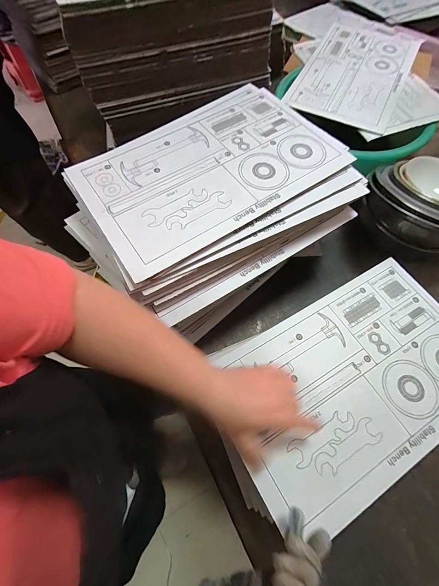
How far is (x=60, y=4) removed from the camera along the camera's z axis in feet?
1.403

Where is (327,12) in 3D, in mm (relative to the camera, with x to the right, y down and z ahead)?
(371, -962, 934)

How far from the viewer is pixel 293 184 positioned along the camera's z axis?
15.37 inches

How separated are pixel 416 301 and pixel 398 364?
111 mm

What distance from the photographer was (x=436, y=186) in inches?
20.62

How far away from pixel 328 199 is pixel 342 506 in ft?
1.283

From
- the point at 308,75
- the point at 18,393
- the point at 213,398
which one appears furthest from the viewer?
the point at 308,75

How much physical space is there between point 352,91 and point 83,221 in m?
0.655

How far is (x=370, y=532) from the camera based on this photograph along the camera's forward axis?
391mm

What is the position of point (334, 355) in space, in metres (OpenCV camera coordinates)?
(0.163, 0.089, 0.386)

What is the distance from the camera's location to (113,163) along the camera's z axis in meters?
0.405

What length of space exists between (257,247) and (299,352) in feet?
0.529

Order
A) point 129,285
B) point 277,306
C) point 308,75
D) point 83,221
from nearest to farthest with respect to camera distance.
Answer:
point 129,285 → point 83,221 → point 277,306 → point 308,75

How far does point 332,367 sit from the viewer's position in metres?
0.379

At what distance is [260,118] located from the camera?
0.456 meters

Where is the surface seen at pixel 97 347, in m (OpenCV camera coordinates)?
(-0.113, 0.051, 0.253)

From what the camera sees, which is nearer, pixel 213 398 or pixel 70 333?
pixel 70 333

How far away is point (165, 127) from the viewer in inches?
17.53

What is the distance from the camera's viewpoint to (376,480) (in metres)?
0.322

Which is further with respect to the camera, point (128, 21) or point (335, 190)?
point (128, 21)

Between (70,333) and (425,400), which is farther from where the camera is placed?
(425,400)

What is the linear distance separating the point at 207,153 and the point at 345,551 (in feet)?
1.995

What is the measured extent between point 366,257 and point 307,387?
34.4cm
